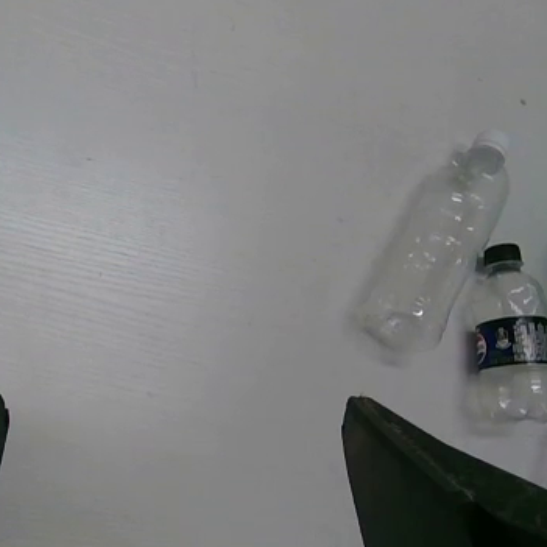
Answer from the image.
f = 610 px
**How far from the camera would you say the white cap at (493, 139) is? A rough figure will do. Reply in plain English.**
About 52 centimeters from the camera.

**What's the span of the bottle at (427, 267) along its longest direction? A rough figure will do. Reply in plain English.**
Maybe 21 centimeters.

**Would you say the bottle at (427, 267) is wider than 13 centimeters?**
no

